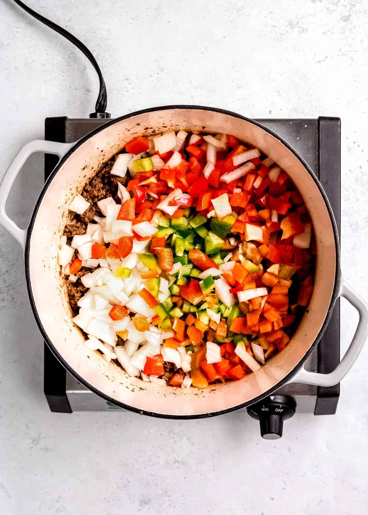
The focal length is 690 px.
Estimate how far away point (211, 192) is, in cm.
63.4
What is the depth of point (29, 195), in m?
0.710
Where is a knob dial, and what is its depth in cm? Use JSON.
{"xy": [272, 414], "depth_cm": 64.3}
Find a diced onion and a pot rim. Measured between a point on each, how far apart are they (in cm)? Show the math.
Diced onion: pixel (237, 173), depth ≈ 63.2 cm
Pot rim: pixel (101, 393), depth ≈ 57.7 cm
Offset across the image ≈ 22.3 cm
Depth offset = 63.2 - 57.7 = 5.5 cm
Straight-line distance = sqrt(offset across the image^2 + depth offset^2) = sqrt(22.3^2 + 5.5^2) = 23.0 cm
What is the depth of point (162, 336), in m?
0.644
